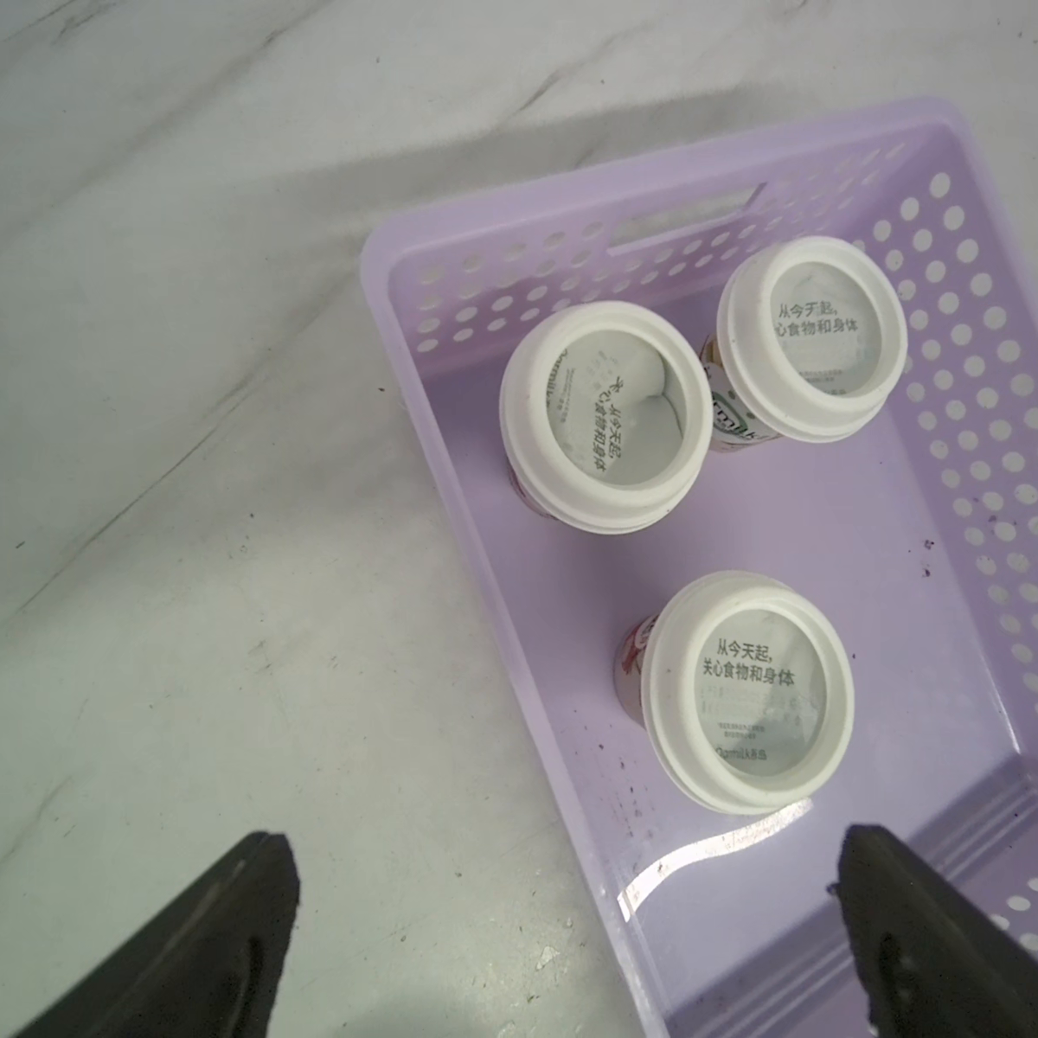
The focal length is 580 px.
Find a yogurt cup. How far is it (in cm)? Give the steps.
Location: (731, 672)
Edges: (655, 751), (836, 633)
Apparent size = √((836 - 655)² + (751 - 633)²) = 216 px
Physical size ≈ 6.8 cm
Depth = focal length × physical size / apparent size = 580 × 6.8 / 216 = 18.3 cm
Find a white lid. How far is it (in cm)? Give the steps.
Location: (811, 283)
Edges: (747, 259), (877, 412)
Apparent size = √((877 - 747)² + (412 - 259)²) = 201 px
Physical size ≈ 6.8 cm
Depth = focal length × physical size / apparent size = 580 × 6.8 / 201 = 19.6 cm
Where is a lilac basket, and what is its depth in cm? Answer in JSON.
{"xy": [1036, 754], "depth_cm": 29.9}
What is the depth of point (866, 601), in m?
0.292
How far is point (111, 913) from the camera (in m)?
0.196
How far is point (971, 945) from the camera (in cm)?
7.1
